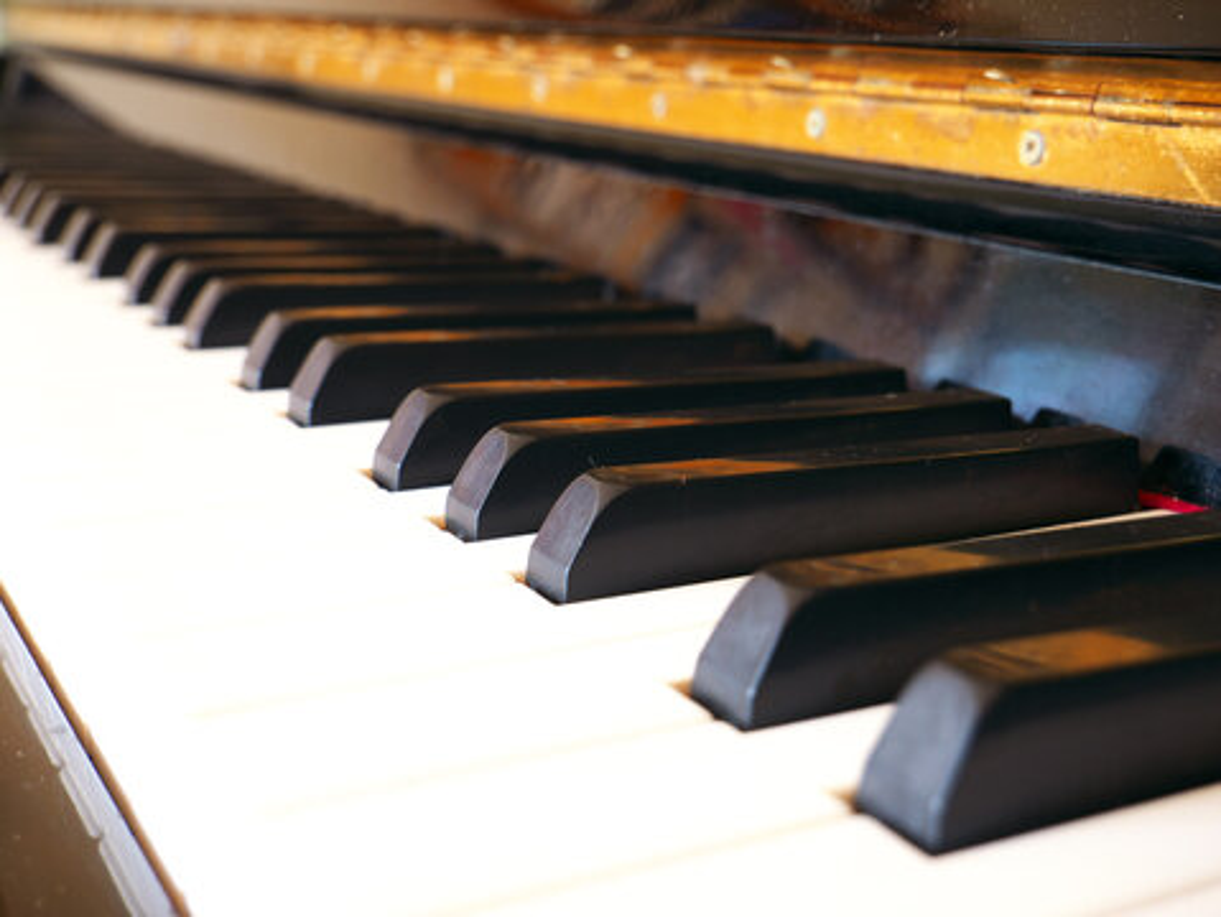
Question: Check whether the width of the black piano key @ (819, 508) is under 2.8 cm. (Y/N)
Answer: Y.

Question: Tell me the distance between the camera and the black piano key @ (819, 508).
Answer: The black piano key @ (819, 508) sits about 27.6 cm away.

